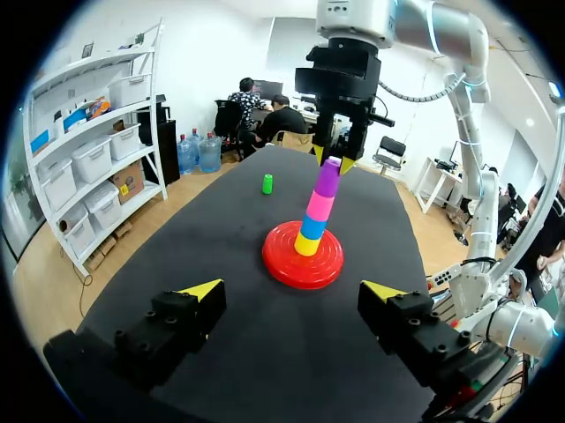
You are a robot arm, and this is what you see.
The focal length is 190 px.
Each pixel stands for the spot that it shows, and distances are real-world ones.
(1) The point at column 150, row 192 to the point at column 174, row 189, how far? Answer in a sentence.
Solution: Between the point at column 150, row 192 and the point at column 174, row 189, the distance is 328mm.
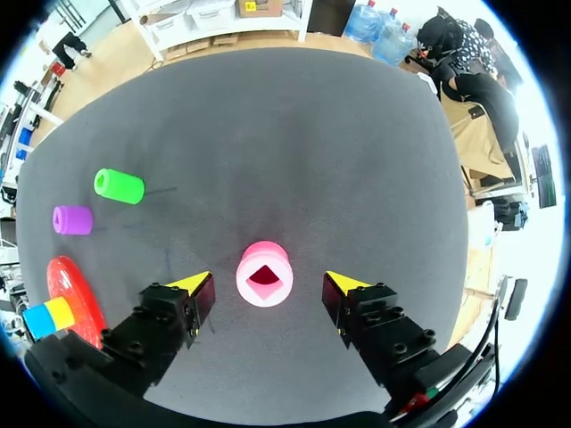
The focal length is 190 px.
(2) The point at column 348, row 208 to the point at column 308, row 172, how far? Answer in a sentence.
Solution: Between the point at column 348, row 208 and the point at column 308, row 172, the distance is 51mm.
